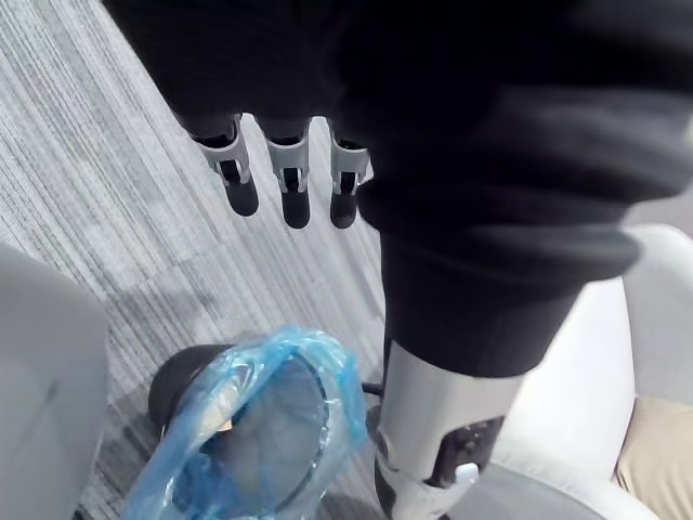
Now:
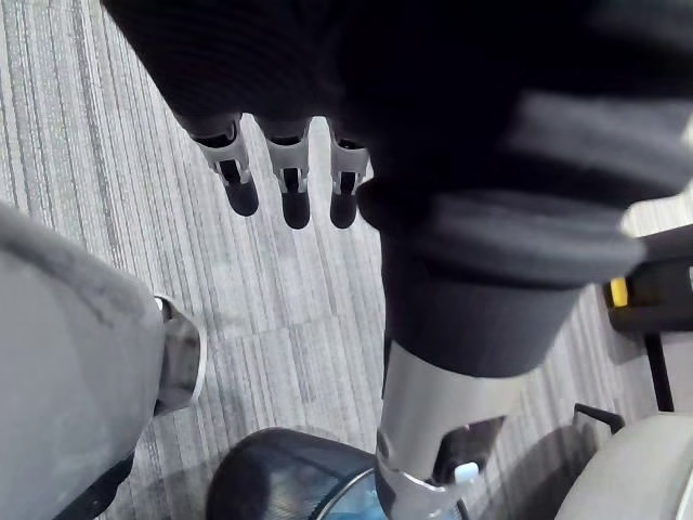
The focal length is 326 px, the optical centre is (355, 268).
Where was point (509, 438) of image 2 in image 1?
hidden
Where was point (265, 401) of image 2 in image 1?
[178, 328]
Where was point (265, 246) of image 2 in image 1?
[130, 199]
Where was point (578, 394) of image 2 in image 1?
hidden
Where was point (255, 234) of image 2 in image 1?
[114, 189]
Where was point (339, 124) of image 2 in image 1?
on the gripper
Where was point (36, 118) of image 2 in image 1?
out of view
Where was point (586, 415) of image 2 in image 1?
hidden
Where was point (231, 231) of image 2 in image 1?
[88, 192]
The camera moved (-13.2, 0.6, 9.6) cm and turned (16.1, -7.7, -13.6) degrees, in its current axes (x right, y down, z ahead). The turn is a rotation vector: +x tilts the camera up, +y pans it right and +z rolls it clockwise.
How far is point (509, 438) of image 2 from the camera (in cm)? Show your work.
In image 1: hidden, so can't triangulate
Depth ~ 72.1 cm
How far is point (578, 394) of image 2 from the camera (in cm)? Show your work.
In image 1: hidden, so can't triangulate
Depth ~ 90.0 cm
